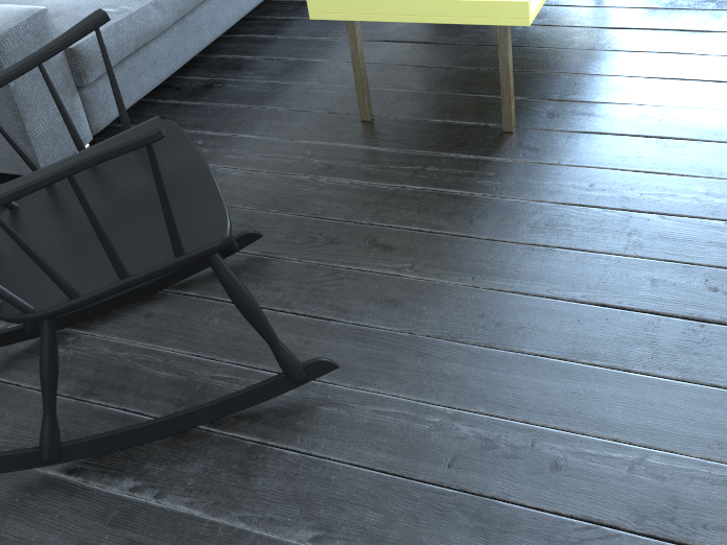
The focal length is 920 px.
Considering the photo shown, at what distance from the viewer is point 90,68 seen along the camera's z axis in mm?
2498

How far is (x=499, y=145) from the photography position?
7.94 feet

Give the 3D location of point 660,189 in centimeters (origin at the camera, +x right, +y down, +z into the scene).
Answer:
(70, -20, 216)

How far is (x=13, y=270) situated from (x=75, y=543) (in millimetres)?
482

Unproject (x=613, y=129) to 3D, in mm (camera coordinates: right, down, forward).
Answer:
(660, -376, 2403)

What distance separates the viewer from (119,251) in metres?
1.59

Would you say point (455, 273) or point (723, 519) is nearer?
point (723, 519)

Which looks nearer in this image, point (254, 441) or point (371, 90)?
point (254, 441)

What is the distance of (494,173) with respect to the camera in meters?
2.31

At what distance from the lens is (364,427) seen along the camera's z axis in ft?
5.53

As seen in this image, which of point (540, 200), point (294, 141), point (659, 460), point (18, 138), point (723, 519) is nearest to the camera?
point (723, 519)

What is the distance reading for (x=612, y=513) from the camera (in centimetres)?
147

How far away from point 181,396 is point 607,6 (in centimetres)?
207

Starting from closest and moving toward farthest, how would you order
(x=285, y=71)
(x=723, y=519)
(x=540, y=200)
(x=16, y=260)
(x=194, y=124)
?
(x=723, y=519)
(x=16, y=260)
(x=540, y=200)
(x=194, y=124)
(x=285, y=71)

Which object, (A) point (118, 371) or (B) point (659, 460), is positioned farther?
(A) point (118, 371)

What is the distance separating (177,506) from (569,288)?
2.92ft

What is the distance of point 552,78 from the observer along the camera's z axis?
2692mm

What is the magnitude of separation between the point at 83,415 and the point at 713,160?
1.56 metres

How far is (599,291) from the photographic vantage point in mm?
1893

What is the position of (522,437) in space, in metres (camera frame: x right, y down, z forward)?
(0.28, 0.29, 1.61)

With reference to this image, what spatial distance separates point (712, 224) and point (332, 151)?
101cm

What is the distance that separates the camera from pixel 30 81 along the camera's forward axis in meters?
2.35

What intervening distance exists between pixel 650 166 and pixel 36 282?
4.76ft
